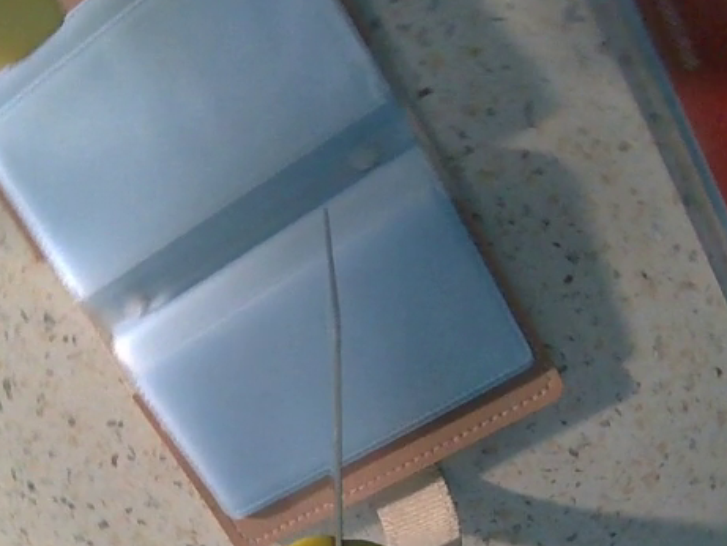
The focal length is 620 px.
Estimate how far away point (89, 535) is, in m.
0.193
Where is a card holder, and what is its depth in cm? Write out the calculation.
Location: (207, 106)
Edge pixels: (87, 309), (408, 115)
Size in pixels = sqrt((408 - 87)**2 + (309 - 115)**2) = 375 px
True size ~ 9.6 cm
Depth = focal length * true size / size in pixels = 620 * 9.6 / 375 = 15.9 cm
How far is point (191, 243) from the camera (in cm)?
15.6
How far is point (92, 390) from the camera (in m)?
0.181
